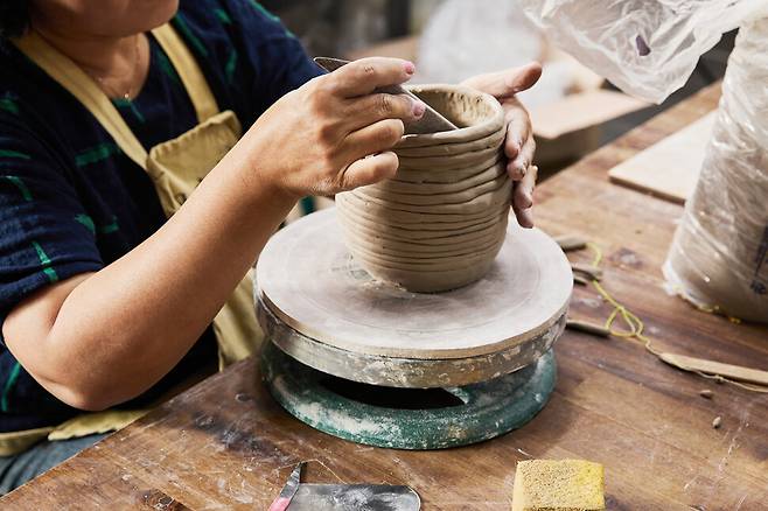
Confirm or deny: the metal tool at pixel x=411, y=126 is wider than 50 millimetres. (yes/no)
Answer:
no
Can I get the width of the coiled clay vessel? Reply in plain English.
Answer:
Somewhere near 136 millimetres.
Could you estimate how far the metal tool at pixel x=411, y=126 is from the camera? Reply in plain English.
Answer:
Its depth is about 1027 millimetres.
